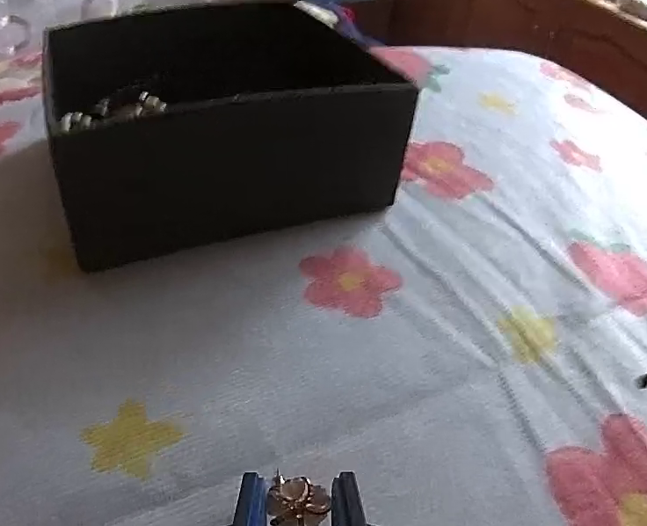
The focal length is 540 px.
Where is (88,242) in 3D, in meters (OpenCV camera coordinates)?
(-0.077, -0.009, 0.167)

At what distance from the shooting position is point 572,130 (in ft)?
1.06

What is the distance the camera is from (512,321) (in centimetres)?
18.0

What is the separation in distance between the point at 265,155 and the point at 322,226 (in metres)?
0.04

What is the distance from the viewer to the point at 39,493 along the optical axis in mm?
114

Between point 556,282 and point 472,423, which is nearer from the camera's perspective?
point 472,423

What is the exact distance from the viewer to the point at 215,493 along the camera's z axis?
122 mm

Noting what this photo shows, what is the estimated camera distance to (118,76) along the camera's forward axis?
0.799 ft

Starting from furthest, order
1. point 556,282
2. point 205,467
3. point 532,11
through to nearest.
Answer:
point 532,11, point 556,282, point 205,467

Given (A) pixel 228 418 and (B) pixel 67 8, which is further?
(B) pixel 67 8

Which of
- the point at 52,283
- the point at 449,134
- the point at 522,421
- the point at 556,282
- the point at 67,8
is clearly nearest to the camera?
the point at 522,421

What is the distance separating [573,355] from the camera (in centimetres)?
17.1

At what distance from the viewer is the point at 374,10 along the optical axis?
1.77m

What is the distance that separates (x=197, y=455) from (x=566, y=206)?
0.678 feet

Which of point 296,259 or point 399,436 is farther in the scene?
point 296,259

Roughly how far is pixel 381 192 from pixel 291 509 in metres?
0.13

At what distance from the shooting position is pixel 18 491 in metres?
0.11

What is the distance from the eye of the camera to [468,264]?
0.20 m

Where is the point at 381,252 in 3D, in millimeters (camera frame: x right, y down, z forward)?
(21, -4, 199)

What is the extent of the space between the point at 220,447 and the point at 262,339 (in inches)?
1.54

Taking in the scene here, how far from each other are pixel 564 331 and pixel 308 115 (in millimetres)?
116

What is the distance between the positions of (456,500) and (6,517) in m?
0.12

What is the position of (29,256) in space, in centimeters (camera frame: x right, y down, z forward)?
(-10.9, -0.6, 18.1)
